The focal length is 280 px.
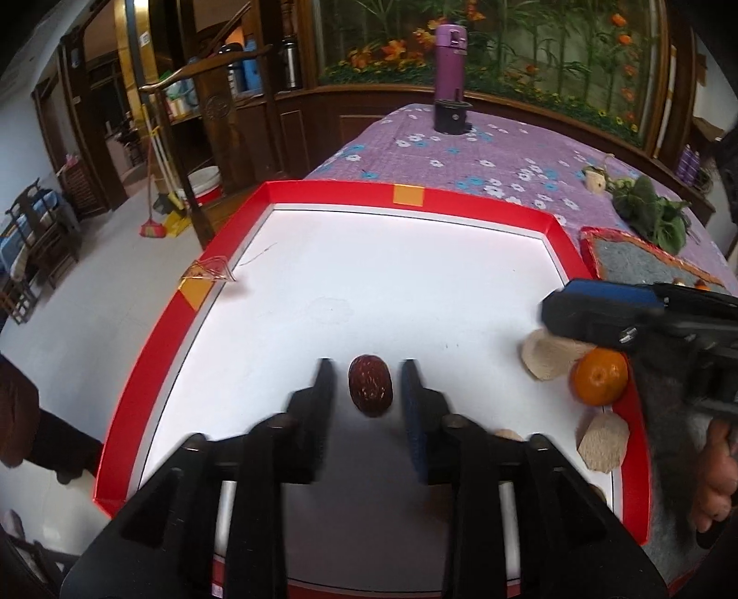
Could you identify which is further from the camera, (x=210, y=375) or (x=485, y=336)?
(x=485, y=336)

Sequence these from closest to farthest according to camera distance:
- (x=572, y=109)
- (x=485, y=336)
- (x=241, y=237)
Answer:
(x=485, y=336), (x=241, y=237), (x=572, y=109)

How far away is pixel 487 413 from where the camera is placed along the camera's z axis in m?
0.123

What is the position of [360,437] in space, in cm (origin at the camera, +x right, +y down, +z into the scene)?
(-0.2, 6.0, 11.6)

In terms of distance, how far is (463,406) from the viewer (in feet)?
0.415

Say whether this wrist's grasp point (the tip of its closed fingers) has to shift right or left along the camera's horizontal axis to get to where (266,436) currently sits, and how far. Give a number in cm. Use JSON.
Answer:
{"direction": "left", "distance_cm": 2.8}

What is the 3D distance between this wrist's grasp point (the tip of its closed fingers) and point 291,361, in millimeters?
40

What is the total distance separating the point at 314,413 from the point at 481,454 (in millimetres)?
53

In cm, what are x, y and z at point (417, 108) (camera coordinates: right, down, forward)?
(12.6, -46.2, 55.2)

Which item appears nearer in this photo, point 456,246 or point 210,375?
point 210,375

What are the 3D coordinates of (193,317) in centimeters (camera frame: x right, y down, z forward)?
(-10.1, 0.9, 14.6)

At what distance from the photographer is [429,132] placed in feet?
1.434

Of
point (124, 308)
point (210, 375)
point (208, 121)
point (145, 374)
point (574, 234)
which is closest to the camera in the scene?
point (145, 374)

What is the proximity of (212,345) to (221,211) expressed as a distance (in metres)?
0.833

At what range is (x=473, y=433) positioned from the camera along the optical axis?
71 mm

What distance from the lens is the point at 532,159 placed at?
0.373 m

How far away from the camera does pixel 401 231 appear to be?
0.216 meters

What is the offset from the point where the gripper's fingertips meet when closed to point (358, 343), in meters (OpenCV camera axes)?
(-0.003, -0.012, 0.020)

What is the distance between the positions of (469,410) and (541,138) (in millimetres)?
652

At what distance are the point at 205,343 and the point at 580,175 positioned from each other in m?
0.564

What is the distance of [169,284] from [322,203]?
5.008ft

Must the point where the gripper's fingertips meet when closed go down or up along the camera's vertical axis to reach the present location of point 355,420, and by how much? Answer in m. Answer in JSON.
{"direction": "down", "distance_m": 0.020}

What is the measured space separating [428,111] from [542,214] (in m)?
0.495

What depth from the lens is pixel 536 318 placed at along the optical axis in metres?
0.161

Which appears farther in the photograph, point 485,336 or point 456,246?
point 456,246

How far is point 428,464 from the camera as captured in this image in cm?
6.8

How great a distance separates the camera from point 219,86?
64.3cm
